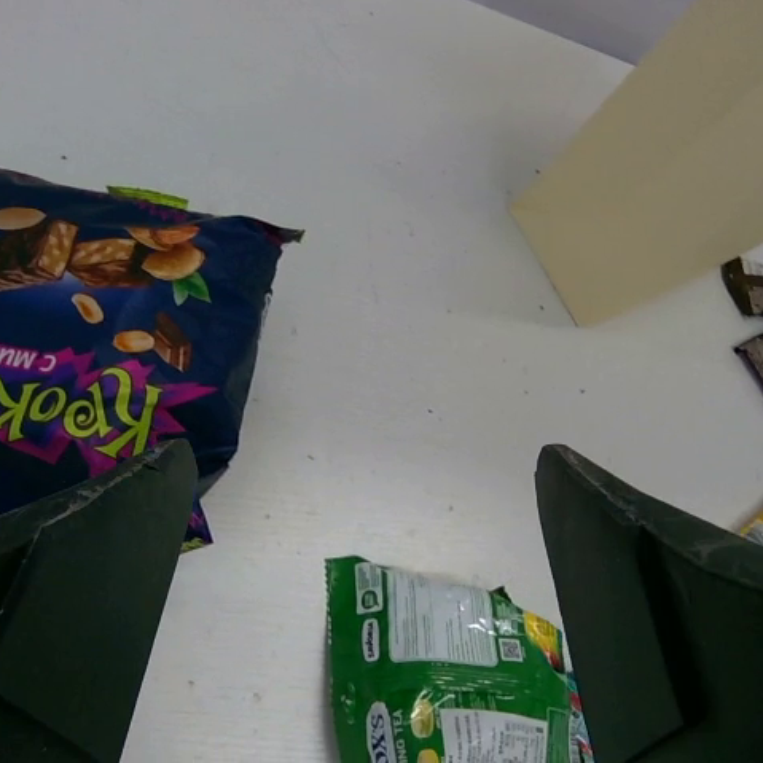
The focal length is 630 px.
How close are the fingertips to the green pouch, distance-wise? 21.0 centimeters.
